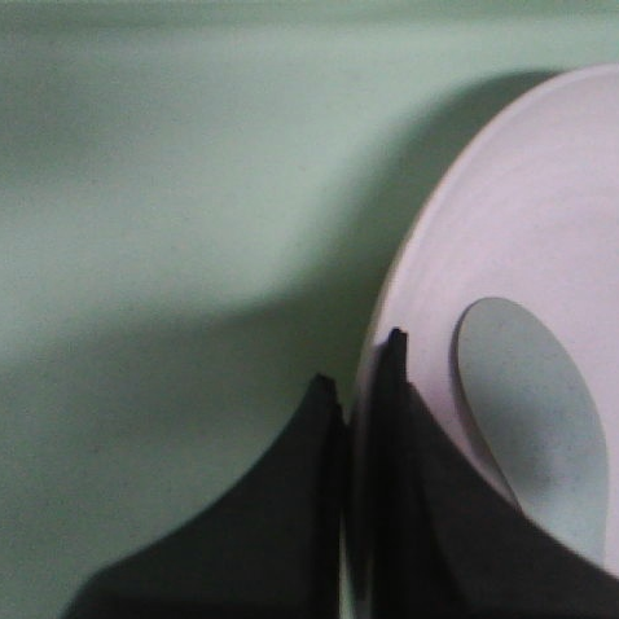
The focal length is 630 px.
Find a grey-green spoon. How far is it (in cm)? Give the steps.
Position in the image: (530, 402)
Edges: (479, 300), (603, 548)
Span in pixels = sqrt((603 - 479)^2 + (548 - 300)^2) = 277 px
Physical span ≈ 8.4 cm
Depth = focal length * physical span / span in pixels = 630 * 8.4 / 277 = 19.1 cm
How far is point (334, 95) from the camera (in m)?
0.17
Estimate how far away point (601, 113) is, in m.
0.18
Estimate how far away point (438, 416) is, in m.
0.16
